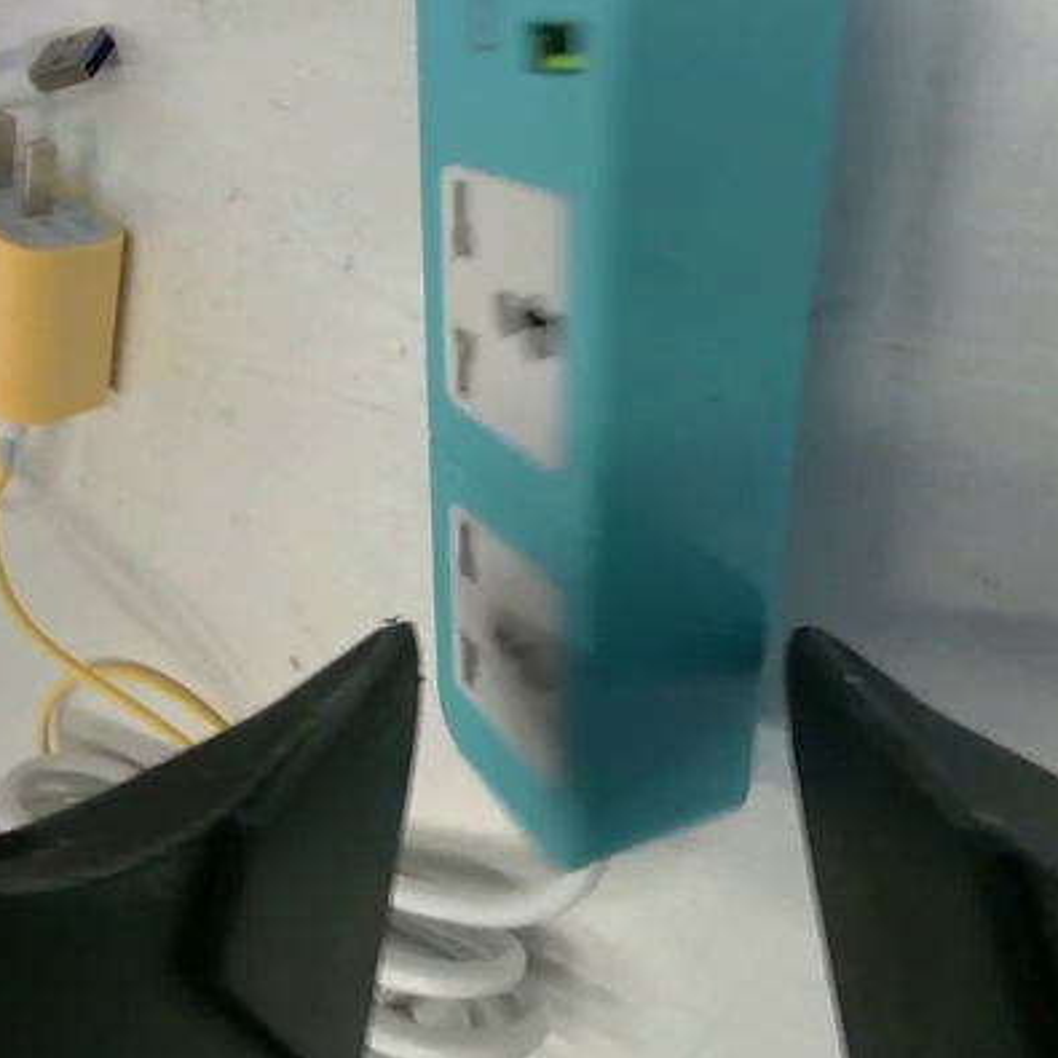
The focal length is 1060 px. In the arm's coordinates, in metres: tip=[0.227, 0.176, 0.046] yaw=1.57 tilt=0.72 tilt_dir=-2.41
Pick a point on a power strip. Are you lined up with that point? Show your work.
Power strip: pixel (628, 25)
Spot straight below the gripper: (600, 652)
Gap right in the picture ≈ 0.012 m
Gap up in the picture ≈ 0.079 m
Picture right, in the arm's axes = (cos(yaw), sin(yaw)) = (cos(1.57), sin(1.57)) = (0.001, 1.000)
Picture up, in the arm's axes = (-sin(yaw), cos(yaw)) = (-1.000, 0.001)
Move = gap right × picture right + gap up × picture up = 0.012 × (0.001, 1.000) + 0.079 × (-1.000, 0.001) = (-0.079, 0.012) m
New position = tip + move = (0.227, 0.176) + (-0.079, 0.012) = (0.148, 0.188) m
Distance to move = √((-0.079)² + 0.012²) = 0.080 m
Lined up (within 0.02 m)? 0.080 ≥ 0.02, so no
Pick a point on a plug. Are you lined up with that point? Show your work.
Plug: pixel (14, 261)
Spot straight below the gripper: (600, 652)
Gap right in the picture ≈ -0.138 m
Gap up in the picture ≈ 0.046 m
Picture right, in the arm's axes = (cos(yaw), sin(yaw)) = (cos(1.57), sin(1.57)) = (0.001, 1.000)
Picture up, in the arm's axes = (-sin(yaw), cos(yaw)) = (-1.000, 0.001)
Move = gap right × picture right + gap up × picture up = -0.138 × (0.001, 1.000) + 0.046 × (-1.000, 0.001) = (-0.046, -0.138) m
New position = tip + move = (0.227, 0.176) + (-0.046, -0.138) = (0.181, 0.038) m
Distance to move = √((-0.046)² + (-0.138)²) = 0.145 m
Lined up (within 0.02 m)? 0.145 ≥ 0.02, so no
